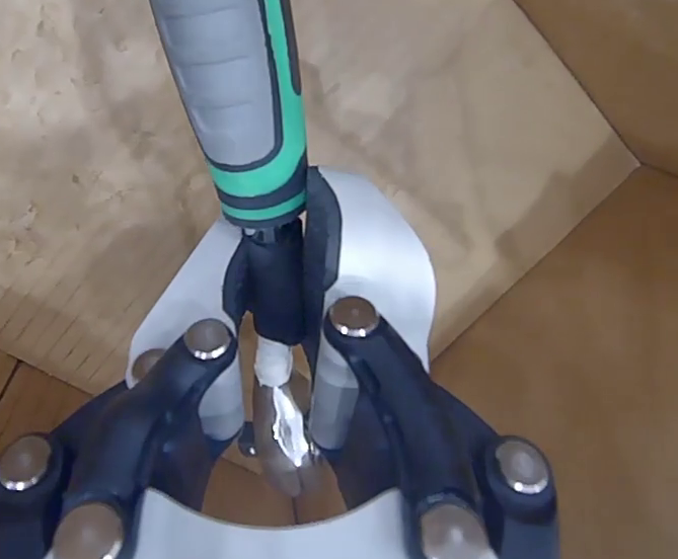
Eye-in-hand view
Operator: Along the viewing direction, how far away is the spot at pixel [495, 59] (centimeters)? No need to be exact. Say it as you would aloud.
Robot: Seventeen centimetres
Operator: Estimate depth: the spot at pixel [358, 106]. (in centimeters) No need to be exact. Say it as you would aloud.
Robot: Seventeen centimetres
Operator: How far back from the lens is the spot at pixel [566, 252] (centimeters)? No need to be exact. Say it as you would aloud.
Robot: Twenty-three centimetres
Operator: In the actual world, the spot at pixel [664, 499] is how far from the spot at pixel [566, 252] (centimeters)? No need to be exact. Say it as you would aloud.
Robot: Ten centimetres
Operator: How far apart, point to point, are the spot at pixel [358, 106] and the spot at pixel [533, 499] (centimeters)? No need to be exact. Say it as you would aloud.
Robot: Thirteen centimetres
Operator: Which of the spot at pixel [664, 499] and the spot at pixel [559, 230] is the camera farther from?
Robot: The spot at pixel [559, 230]
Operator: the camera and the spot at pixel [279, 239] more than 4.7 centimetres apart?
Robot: Yes
